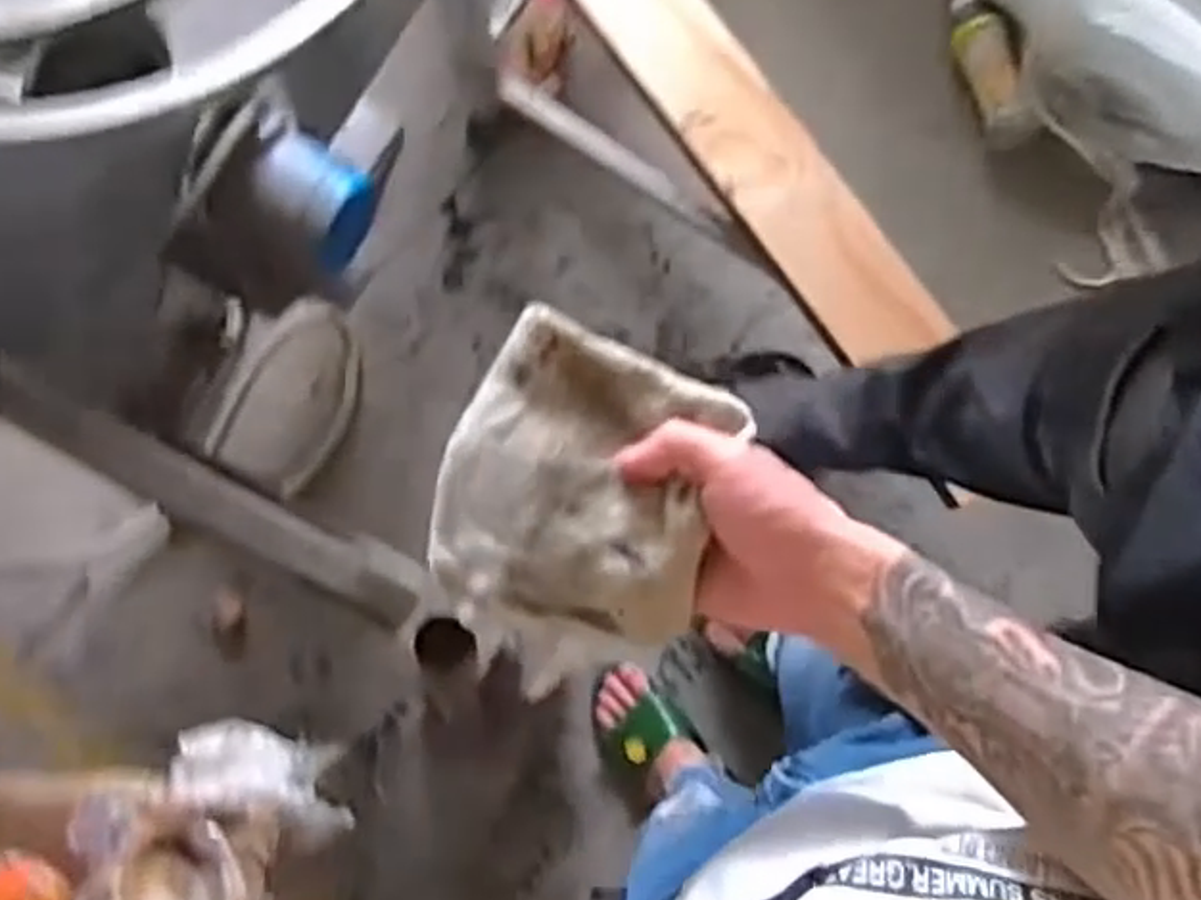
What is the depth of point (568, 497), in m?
0.510
